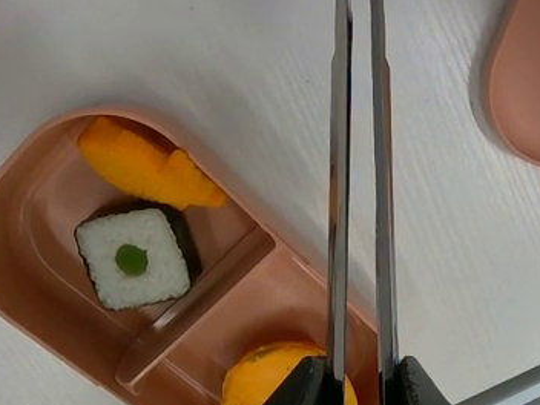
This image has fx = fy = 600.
The rice roll @ (135, 250) appears at a camera distance of 25.0 cm.
The rice roll @ (135, 250) is approximately 4.5 cm in width.
